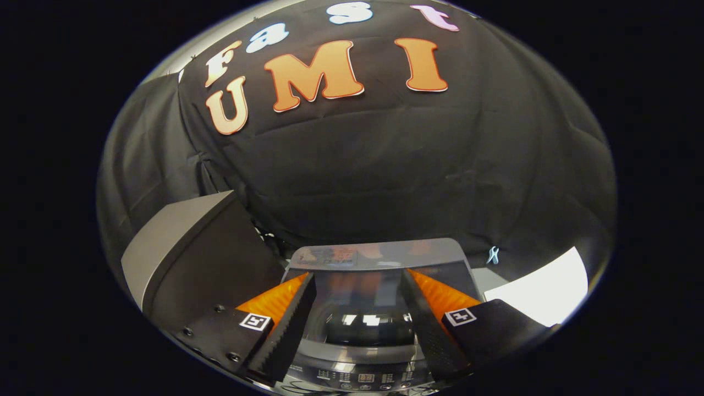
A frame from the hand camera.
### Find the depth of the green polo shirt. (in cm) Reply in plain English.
The camera can't see the green polo shirt from here.

